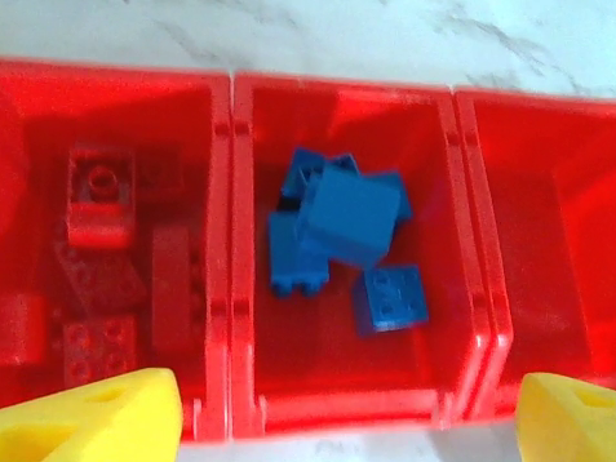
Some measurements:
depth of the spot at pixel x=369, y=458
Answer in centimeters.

That's 28.0 centimetres.

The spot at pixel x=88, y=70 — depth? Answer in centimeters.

About 25.4 centimetres.

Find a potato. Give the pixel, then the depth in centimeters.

I can't spot any potato.

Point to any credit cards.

I don't see the credit cards anywhere in the frame.

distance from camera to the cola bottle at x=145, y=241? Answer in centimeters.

I don't see any cola bottle in this image.

